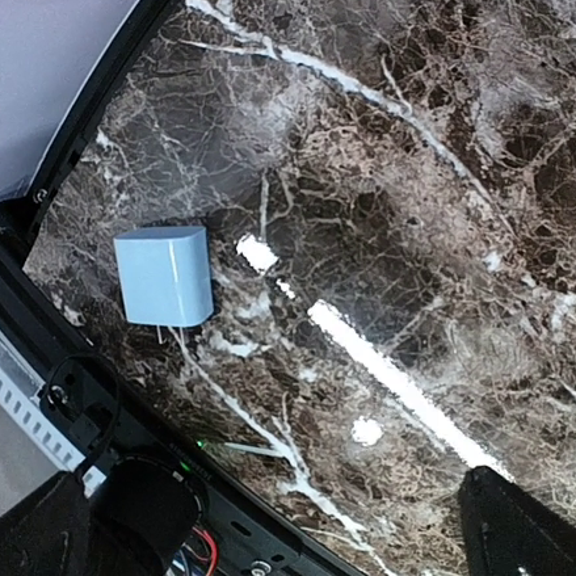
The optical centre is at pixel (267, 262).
Q1. Assuming camera axes x right, y down, z forward, what's the position vector of the white power strip with respect to the gripper fingertips, in m?
A1. (-0.191, 0.057, 0.203)

Q2. Provide the 3D position vector of the light blue cube plug in the camera's frame, axes x right, y down, z forward, in m.
A2. (-0.047, -0.001, 0.195)

